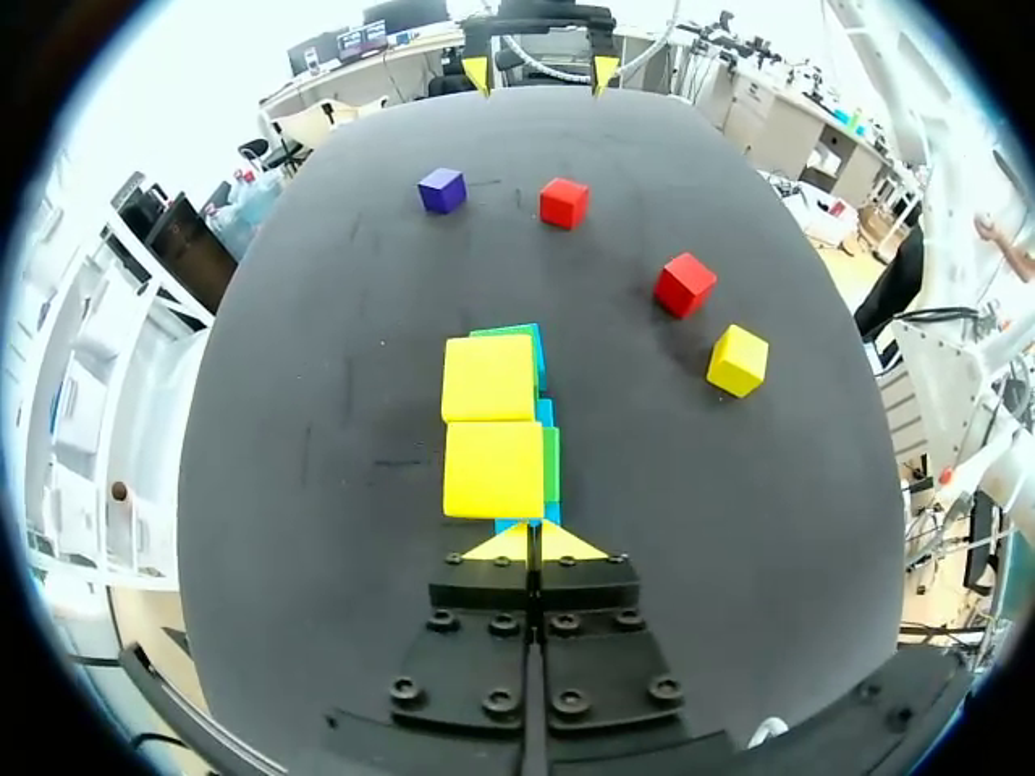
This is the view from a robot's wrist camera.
With y growing downward, would a filter keeping objects whose y is smaller than the y of the bright yellow cube at x=490, y=371 keep the purple cube at x=443, y=193?
Yes
To make the centring error on the red cube at x=684, y=286 worse, should the camera be rotated left or right?
Left
In a coordinate system for this image where y increases upward, would the bright yellow cube at x=490, y=371 get a higher y value than the purple cube at x=443, y=193?
No
Suppose a detector swapped the horizontal pixel positions of the bright yellow cube at x=490, y=371 and the red cube at x=684, y=286, with x growing rightward. Would the x-value it gives the bright yellow cube at x=490, y=371 be too small or too large?
Too large
